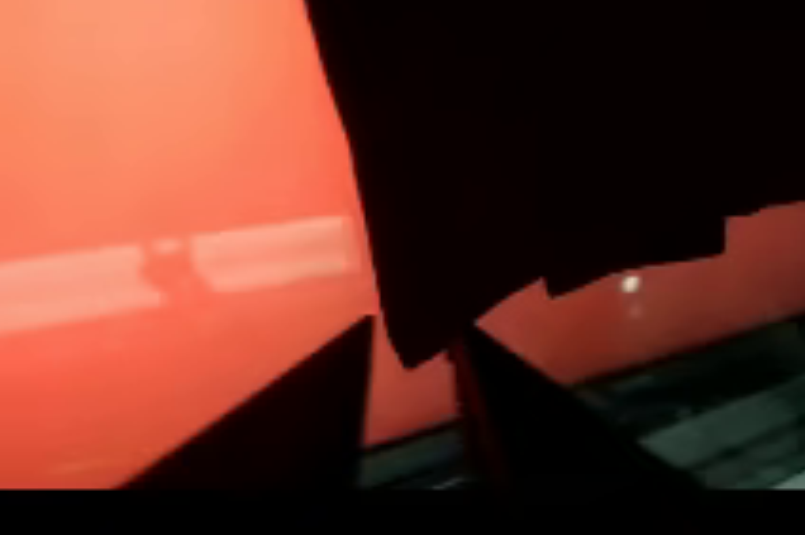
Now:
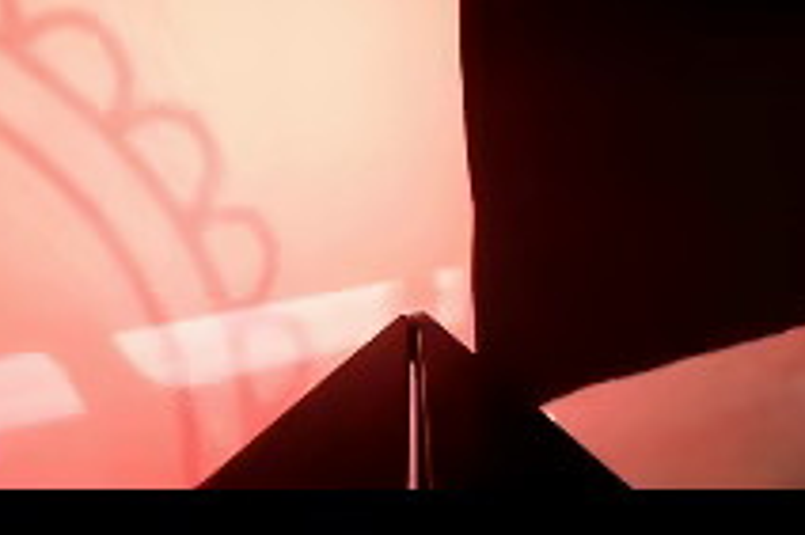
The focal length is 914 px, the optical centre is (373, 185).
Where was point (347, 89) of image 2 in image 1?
out of view
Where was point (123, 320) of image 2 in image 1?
out of view
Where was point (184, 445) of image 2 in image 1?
out of view
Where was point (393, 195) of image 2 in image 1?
out of view
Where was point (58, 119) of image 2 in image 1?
out of view
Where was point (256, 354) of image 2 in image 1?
out of view
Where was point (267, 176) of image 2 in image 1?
out of view
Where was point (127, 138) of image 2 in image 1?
out of view
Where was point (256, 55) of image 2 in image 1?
out of view
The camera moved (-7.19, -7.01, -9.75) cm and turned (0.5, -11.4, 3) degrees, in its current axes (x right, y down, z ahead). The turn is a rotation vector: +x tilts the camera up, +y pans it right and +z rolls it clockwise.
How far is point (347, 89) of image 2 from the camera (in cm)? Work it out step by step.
In image 1: out of view, so can't triangulate
Depth by eye ≈ 28.7 cm
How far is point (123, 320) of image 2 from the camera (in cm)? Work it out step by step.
In image 1: out of view, so can't triangulate
Depth by eye ≈ 27.5 cm
